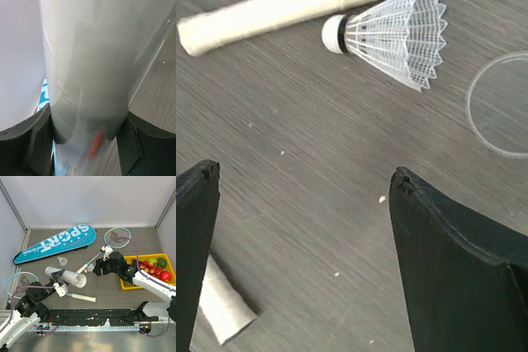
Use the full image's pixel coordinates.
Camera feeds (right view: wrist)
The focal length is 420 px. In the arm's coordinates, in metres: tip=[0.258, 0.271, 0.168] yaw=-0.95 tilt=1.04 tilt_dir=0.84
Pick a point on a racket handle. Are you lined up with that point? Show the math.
Racket handle: pixel (277, 4)
Going straight down, the gripper lands at: (378, 174)
Offset right in the picture ≈ -0.065 m
Offset up in the picture ≈ 0.119 m
Picture right, in the arm's axes = (cos(yaw), sin(yaw)) = (cos(-0.95), sin(-0.95)) = (0.582, -0.813)
Picture up, in the arm's axes = (-sin(yaw), cos(yaw)) = (0.813, 0.582)
Move = offset right · picture right + offset up · picture up = -0.065 · (0.582, -0.813) + 0.119 · (0.813, 0.582) = (0.059, 0.122) m
Target = tip + move = (0.258, 0.271) + (0.059, 0.122) = (0.317, 0.393) m
Distance to move = √(0.059² + 0.122²) = 0.136 m
Lined up (within 0.02 m)? 0.136 ≥ 0.02, so no
